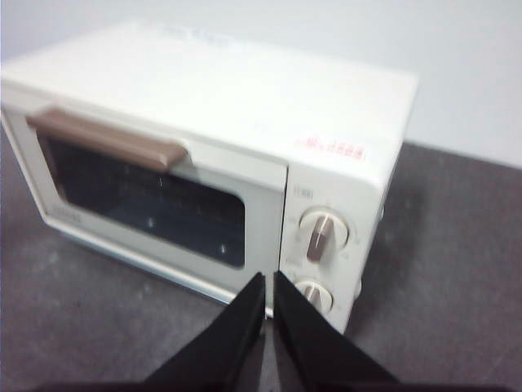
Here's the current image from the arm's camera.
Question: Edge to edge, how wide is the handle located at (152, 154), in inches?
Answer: 0.9 in

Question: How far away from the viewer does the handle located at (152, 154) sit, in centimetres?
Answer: 26.3 cm

